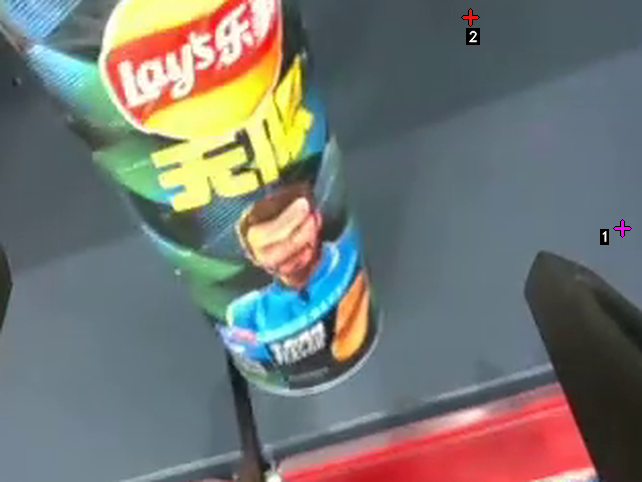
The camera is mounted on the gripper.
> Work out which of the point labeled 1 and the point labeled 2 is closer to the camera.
point labeled 1
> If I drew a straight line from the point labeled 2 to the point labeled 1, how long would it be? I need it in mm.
151
